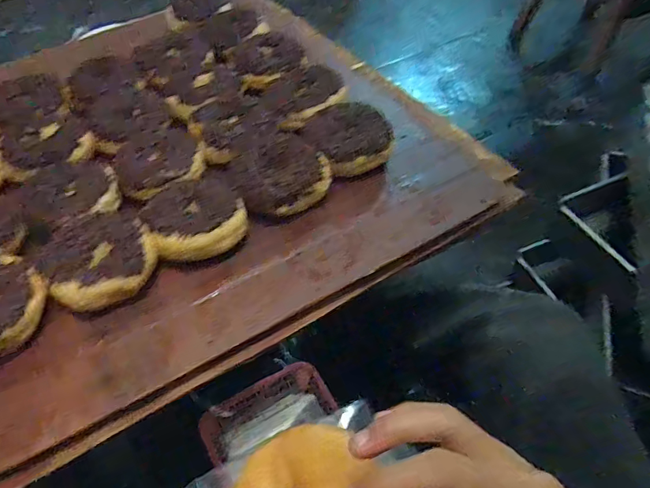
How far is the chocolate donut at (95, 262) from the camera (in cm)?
38.5
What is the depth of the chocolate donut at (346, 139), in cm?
45.0
